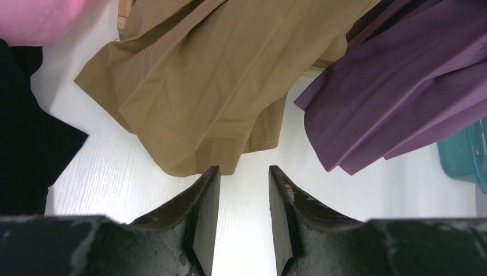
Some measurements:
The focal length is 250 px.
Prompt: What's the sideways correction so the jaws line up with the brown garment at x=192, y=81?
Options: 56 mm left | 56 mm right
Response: 56 mm left

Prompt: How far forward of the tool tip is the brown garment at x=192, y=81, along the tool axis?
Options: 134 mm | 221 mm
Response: 134 mm

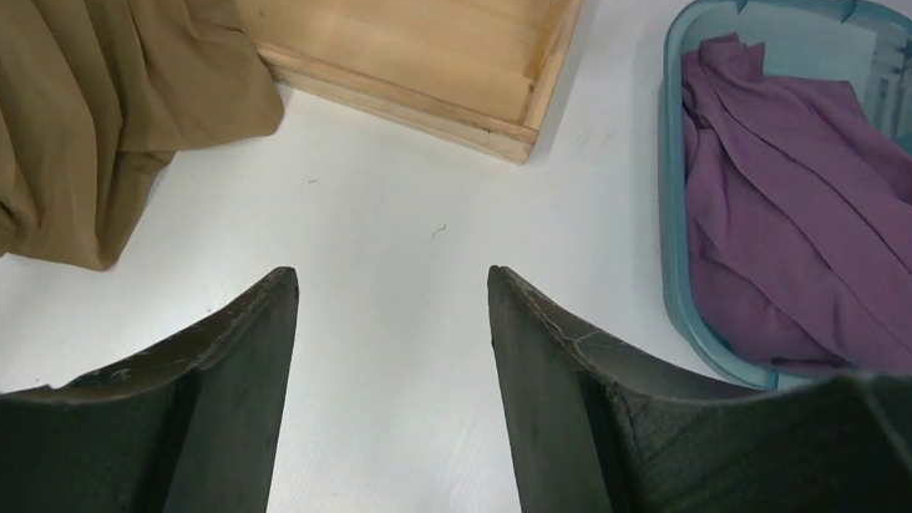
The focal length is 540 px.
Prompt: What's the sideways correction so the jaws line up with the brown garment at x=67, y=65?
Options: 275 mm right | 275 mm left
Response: 275 mm left

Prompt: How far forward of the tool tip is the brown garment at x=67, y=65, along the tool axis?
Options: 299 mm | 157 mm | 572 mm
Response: 299 mm

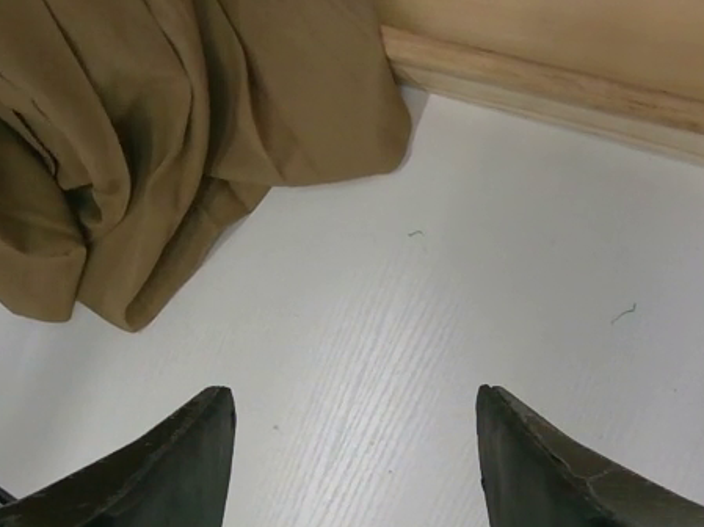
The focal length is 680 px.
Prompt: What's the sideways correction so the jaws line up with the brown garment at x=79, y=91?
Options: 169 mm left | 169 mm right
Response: 169 mm left

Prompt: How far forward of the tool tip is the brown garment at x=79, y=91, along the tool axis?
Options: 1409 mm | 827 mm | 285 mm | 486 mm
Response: 285 mm

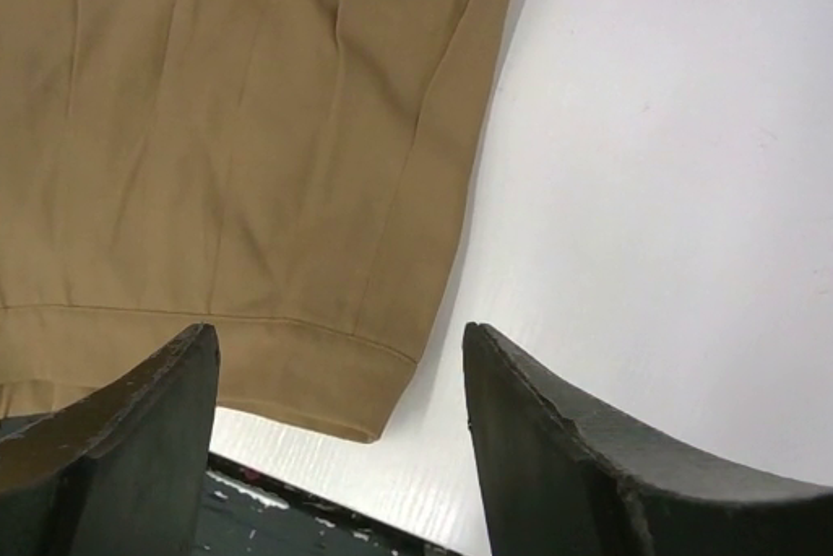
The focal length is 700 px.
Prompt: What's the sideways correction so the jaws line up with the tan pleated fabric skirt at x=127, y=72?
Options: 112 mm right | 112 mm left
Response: 112 mm left

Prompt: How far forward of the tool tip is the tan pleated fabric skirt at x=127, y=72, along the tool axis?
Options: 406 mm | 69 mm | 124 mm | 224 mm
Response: 224 mm

